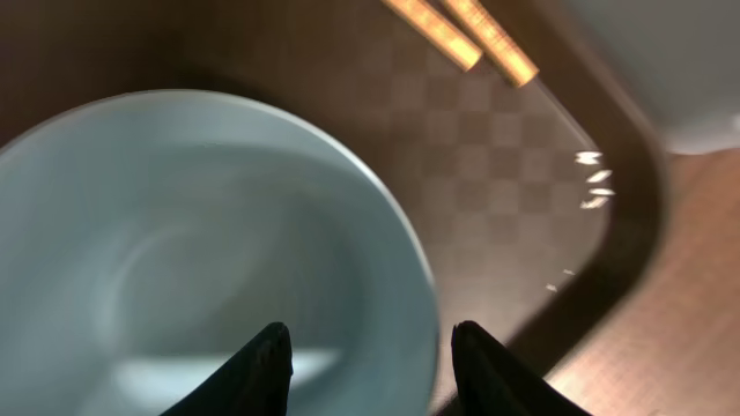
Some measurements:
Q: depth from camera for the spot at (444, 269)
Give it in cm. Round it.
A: 14 cm.
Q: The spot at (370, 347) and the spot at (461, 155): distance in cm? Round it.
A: 8 cm.
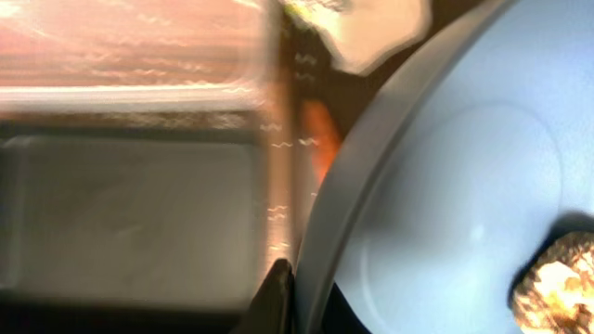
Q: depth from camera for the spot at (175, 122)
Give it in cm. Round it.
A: 28 cm.
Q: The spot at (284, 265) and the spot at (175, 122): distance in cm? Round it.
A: 24 cm.
